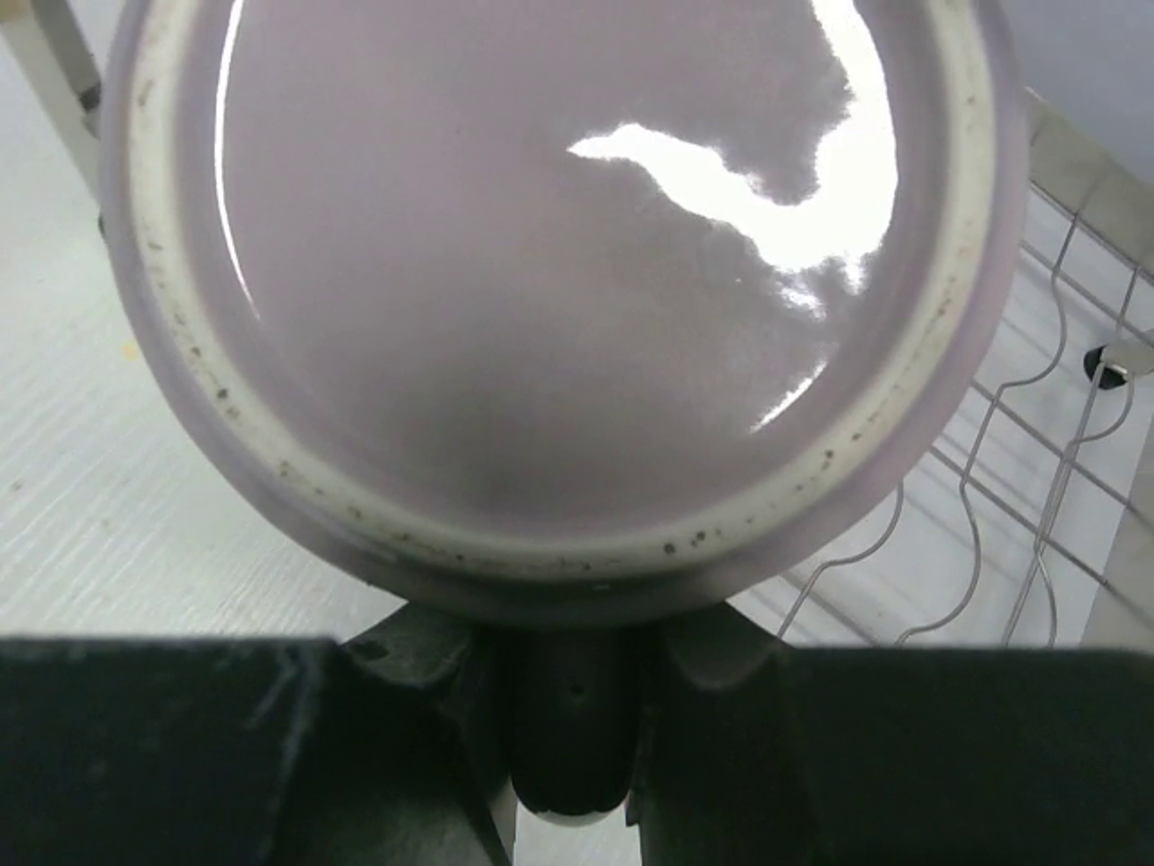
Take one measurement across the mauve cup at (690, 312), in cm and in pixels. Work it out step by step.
Real span ≈ 9.7 cm
Endpoints: (127, 312), (999, 312)
Apparent span = 999 - 127 = 872 px
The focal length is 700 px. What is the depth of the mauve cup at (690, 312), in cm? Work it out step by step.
Depth = focal length × real span / apparent span = 700 × 9.7 / 872 = 7.8 cm
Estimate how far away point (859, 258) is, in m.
0.076
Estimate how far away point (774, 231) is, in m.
0.077
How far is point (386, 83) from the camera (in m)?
0.078
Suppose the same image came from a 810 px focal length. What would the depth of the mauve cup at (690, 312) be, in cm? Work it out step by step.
Depth = focal length × real span / apparent span = 810 × 9.7 / 872 = 9.0 cm
